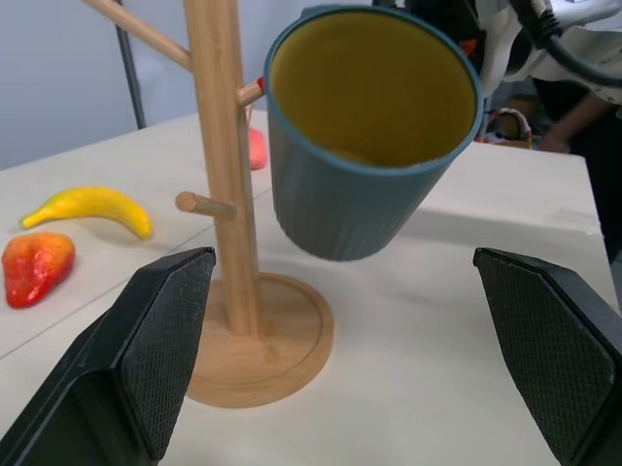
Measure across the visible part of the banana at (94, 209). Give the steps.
Actual span ≈ 12.3 cm
Edge pixels: (41, 205), (149, 215)
Span in pixels = √((149 − 41)² + (215 − 205)²) = 108 px
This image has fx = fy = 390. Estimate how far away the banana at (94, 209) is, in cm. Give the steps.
Depth = focal length × actual span / span in pixels = 390 × 12.3 / 108 = 44.4 cm
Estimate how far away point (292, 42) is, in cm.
15.7
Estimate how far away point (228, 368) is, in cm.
24.6
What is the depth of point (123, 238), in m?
0.400
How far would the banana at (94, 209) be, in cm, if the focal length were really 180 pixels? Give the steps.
Depth = focal length × actual span / span in pixels = 180 × 12.3 / 108 = 20.5 cm
